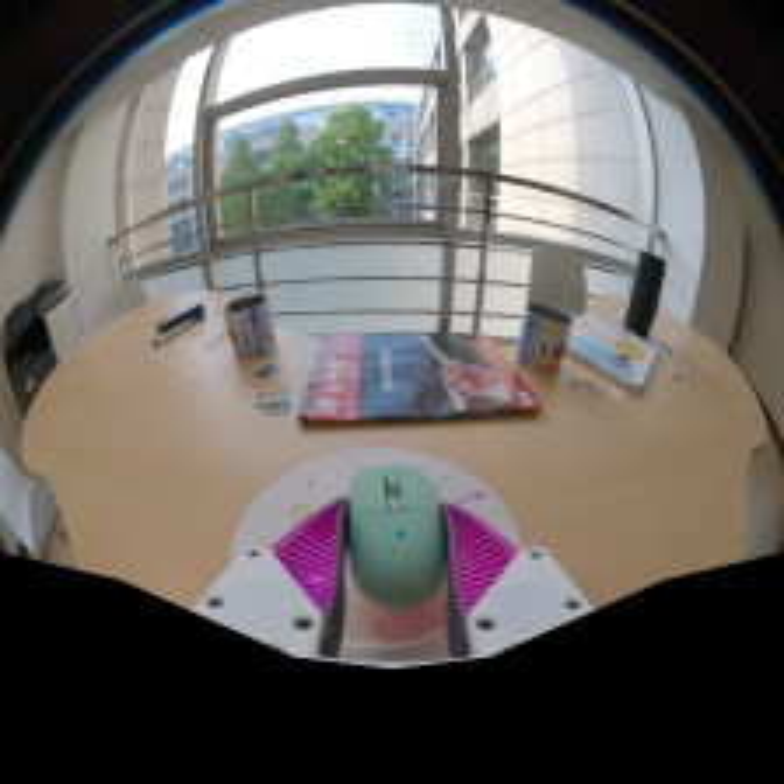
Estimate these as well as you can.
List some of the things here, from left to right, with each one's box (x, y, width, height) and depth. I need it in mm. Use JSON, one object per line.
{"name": "printed tin can", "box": [224, 294, 52, 63], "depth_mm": 411}
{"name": "round white mouse pad", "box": [231, 448, 291, 214], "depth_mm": 154}
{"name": "small colorful card", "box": [252, 388, 38, 25], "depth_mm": 369}
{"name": "small colorful card", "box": [252, 360, 28, 22], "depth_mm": 419}
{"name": "red and black book", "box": [298, 332, 244, 92], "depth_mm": 399}
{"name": "printed tin can", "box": [518, 304, 52, 70], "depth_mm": 373}
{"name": "white chair", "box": [528, 245, 60, 70], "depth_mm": 1198}
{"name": "white blue booklet", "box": [567, 312, 91, 80], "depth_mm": 453}

